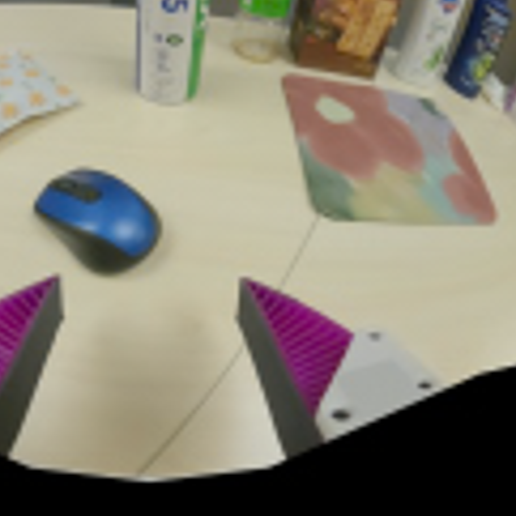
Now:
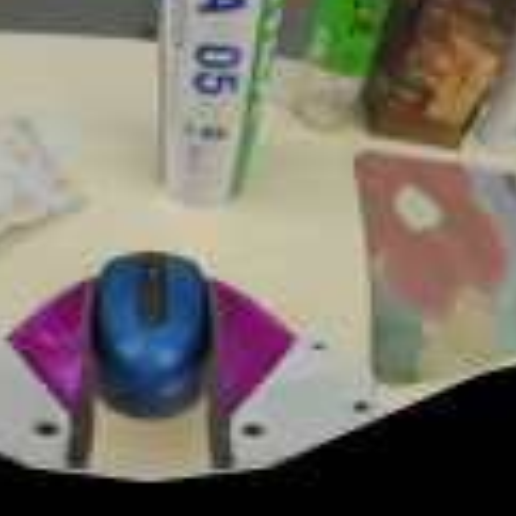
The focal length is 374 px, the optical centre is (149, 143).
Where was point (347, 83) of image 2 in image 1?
[271, 24]
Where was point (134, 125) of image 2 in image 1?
[113, 59]
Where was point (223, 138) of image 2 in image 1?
[181, 44]
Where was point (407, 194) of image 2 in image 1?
[325, 101]
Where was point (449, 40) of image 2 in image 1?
out of view
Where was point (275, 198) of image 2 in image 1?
[220, 100]
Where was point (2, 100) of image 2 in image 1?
[5, 48]
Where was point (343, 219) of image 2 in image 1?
[273, 113]
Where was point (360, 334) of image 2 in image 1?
[294, 182]
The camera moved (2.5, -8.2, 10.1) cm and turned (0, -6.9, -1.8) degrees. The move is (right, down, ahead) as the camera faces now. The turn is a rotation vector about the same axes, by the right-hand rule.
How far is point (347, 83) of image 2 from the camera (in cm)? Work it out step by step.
Match in image 1: (271, 24)
Lens distortion: too large to triangulate
Depth: about 27.6 cm
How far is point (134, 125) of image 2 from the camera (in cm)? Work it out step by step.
Match in image 1: (113, 59)
Lens distortion: small
Corrected for the turn = (113, 59) rotated by (0, 6.9, 1.8) degrees = (161, 59)
Parallax in y = 59 - 125 = -66 px
Pixels from centre = 59 - 143 = -84 px
Depth = (focal length * move down - pixels from centre * move ahead) / parallax = (374 * (-8.2) - (-84) * 10.1) / (-66) = (-3066.8 - (-848.4)) / (-66) = -2218.4 / (-66) = 33.6 cm
